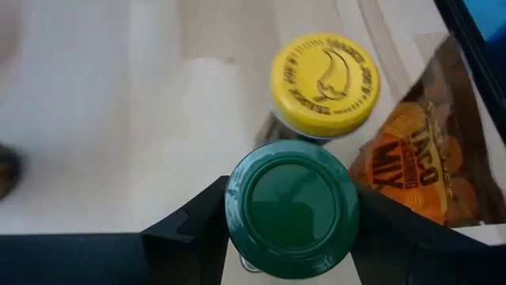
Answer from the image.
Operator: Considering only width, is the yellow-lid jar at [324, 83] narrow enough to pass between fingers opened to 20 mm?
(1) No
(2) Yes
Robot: (1)
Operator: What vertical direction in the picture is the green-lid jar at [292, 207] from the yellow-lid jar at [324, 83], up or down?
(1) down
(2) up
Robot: (1)
